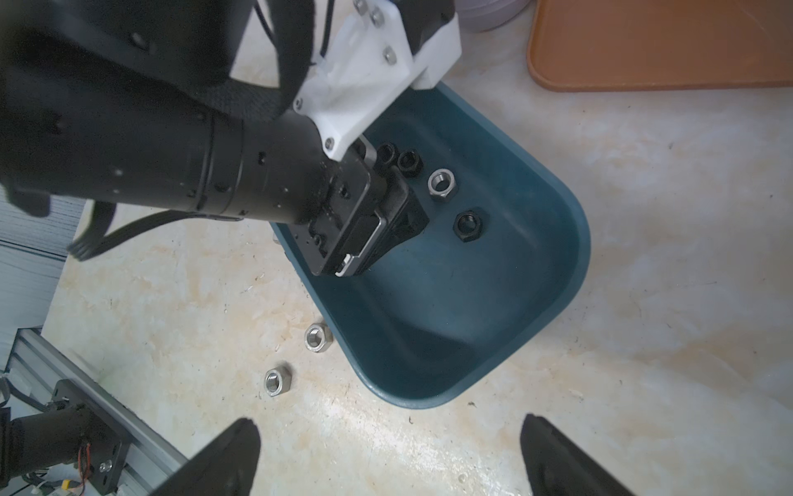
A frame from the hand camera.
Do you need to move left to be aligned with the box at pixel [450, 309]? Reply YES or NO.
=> NO
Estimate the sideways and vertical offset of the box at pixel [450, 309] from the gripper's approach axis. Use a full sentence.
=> It's 47 millimetres right and 44 millimetres down in the gripper's frame.
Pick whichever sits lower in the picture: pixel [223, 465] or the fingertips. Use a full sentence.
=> Pixel [223, 465] is lower in the picture.
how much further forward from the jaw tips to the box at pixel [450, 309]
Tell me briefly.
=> It's 125 millimetres.
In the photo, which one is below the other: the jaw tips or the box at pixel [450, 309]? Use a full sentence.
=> The jaw tips appear below the box at pixel [450, 309] in the photo.
